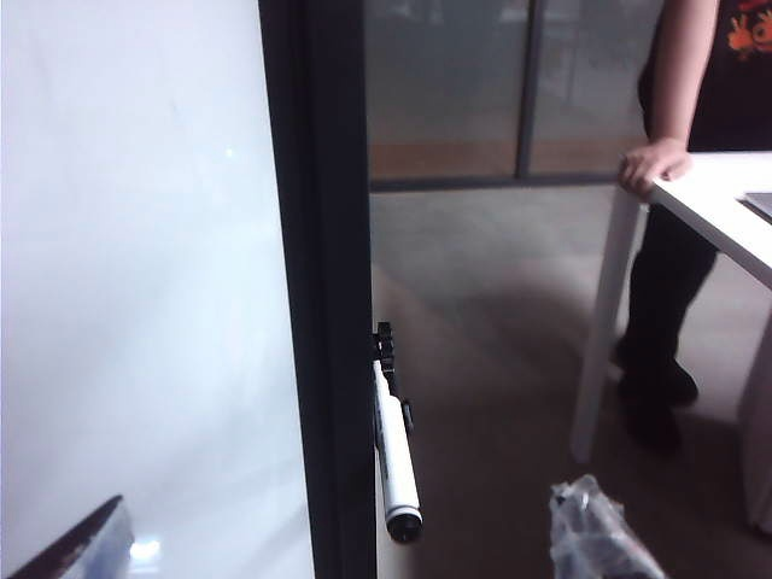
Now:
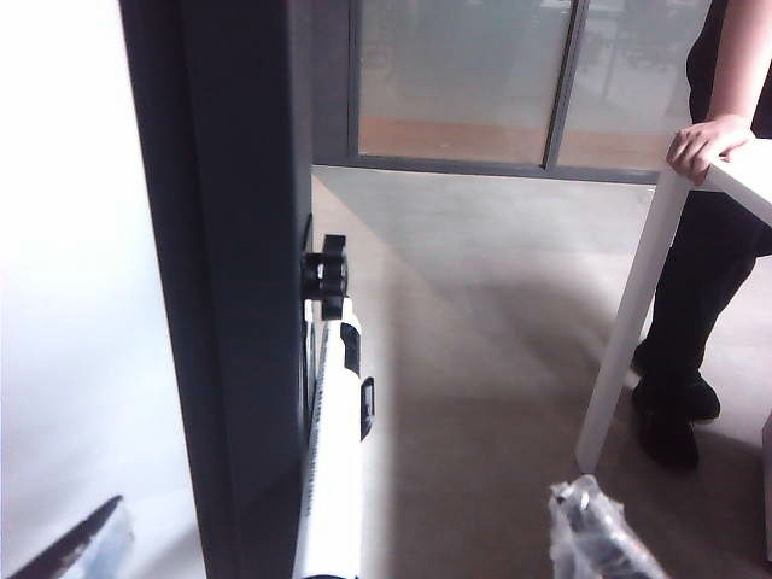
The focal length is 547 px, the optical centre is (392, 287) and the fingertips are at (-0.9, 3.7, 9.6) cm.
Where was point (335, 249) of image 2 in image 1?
[386, 332]
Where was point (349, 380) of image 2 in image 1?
[394, 402]
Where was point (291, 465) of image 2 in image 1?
[369, 457]
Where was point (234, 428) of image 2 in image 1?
[337, 437]
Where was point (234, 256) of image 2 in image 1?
[341, 345]
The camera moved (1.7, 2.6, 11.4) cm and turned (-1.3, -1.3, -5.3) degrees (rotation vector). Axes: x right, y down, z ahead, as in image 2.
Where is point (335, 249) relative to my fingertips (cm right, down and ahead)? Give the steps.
Same point in image 1: (386, 332)
Lens distortion: small
Without the rotation = (386, 332) rotated by (1.3, 1.3, 5.3) degrees = (395, 319)
Disparity in y = 319 - 249 = 70 px
Pixels from centre = 319 - 287 = 32 px
Depth = (focal length * move down - pixels from centre * move ahead) / disparity = (547 * 2.6 - 32 * 11.4) / 70 = (1422.2 - 364.8) / 70 = 1057.4 / 70 = 15.1 cm
Right of the camera = (x - centre x) * depth / focal length = (335 - 392) * 15.1 / 547 = -1.6 cm
Down from the camera = (y - centre y) * depth / focal length = (249 - 287) * 15.1 / 547 = -1.0 cm
Offset = (right, down, depth) - fingertips = (-1.6, -1.0, 15.1) - (-0.9, 3.7, 9.6) = (-0.7, -4.7, 5.5) cm
Between the fingers? no
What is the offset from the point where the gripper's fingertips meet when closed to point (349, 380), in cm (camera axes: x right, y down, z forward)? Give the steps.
Same point in image 1: (394, 402)
Lens distortion: small
Without the rotation = (394, 402) rotated by (1.3, 1.3, 5.3) degrees = (396, 389)
Disparity in x = 396 - 349 = 47 px
Pixels from centre = 396 - 392 = 4 px
Depth = (focal length * move right - pixels from centre * move ahead) / disparity = (547 * 1.7 - 4 * 11.4) / 47 = (929.9 - 45.6) / 47 = 884.3 / 47 = 18.8 cm
Right of the camera = (x - centre x) * depth / focal length = (349 - 392) * 18.8 / 547 = -1.5 cm
Down from the camera = (y - centre y) * depth / focal length = (380 - 287) * 18.8 / 547 = 3.2 cm
Offset = (right, down, depth) - fingertips = (-1.5, 3.2, 18.8) - (-0.9, 3.7, 9.6) = (-0.6, -0.5, 9.2) cm
Between the fingers? no
